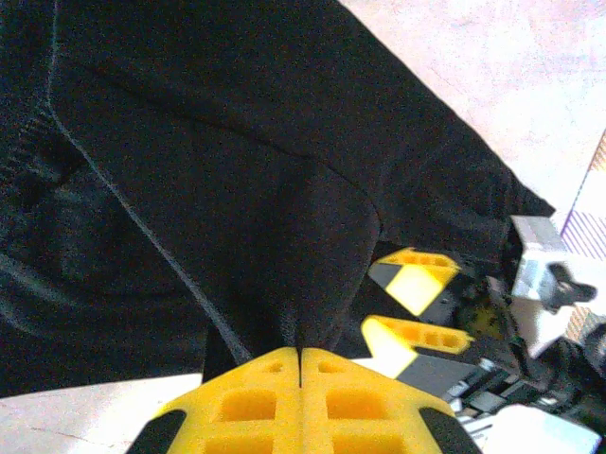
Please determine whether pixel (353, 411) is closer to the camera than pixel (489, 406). yes
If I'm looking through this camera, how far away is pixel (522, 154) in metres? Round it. 0.51
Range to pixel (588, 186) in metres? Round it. 0.76
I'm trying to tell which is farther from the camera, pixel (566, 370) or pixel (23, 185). pixel (566, 370)
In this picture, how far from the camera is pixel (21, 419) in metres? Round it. 0.20
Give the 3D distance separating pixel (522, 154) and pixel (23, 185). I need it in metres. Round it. 0.56
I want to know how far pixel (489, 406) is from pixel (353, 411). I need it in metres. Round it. 0.21
